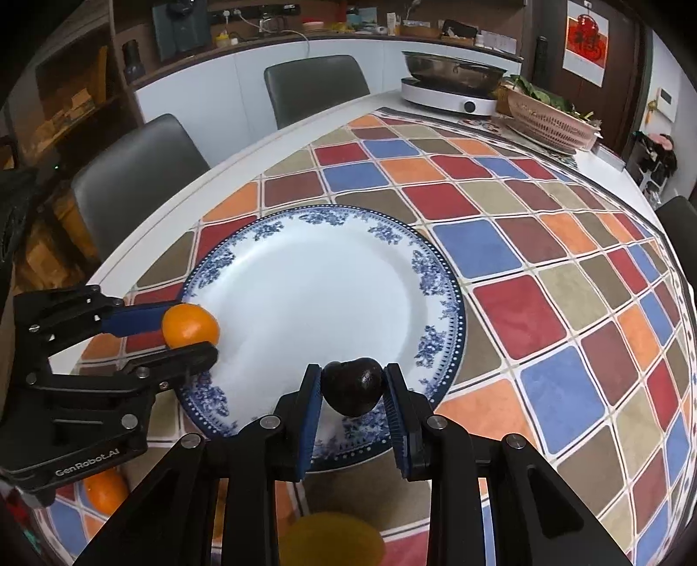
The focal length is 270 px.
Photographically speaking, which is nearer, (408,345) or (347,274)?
(408,345)

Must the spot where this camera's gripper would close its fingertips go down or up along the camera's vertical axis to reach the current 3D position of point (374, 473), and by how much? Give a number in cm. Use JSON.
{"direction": "down", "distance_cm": 6.0}

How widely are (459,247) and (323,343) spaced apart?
0.478 feet

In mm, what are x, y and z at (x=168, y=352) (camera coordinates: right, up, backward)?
(-90, -26, -108)

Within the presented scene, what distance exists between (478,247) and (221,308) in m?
0.225

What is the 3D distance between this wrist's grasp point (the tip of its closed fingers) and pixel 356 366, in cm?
2.1

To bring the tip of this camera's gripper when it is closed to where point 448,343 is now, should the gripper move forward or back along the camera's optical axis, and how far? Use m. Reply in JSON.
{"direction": "forward", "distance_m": 0.029}

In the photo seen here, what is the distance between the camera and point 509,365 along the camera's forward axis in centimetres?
15.9

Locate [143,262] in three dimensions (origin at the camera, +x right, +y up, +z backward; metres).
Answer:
(-0.242, 0.044, -0.241)

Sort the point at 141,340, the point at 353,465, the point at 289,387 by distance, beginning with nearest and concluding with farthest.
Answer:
the point at 353,465, the point at 289,387, the point at 141,340

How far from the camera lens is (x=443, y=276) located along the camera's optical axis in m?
0.189

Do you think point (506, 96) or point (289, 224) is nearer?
point (289, 224)

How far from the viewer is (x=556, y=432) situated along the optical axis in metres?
0.126

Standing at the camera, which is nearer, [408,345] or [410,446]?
[410,446]

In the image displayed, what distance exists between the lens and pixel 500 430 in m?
0.134

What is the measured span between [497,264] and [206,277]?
0.827 ft

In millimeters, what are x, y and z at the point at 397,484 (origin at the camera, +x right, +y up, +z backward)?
(25, -103, -123)

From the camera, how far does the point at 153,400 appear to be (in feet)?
0.290

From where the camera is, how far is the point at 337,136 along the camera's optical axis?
1.279ft

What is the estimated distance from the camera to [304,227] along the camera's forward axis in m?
0.235

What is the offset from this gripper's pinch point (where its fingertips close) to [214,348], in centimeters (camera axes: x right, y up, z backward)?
(-7.6, 1.0, -0.2)

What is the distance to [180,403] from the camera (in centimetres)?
13.8

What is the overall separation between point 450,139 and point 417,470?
484 millimetres

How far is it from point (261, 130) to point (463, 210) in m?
0.996

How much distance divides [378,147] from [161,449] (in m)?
0.436

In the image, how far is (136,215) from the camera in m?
0.510

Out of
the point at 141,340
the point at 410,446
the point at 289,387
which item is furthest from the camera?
the point at 141,340
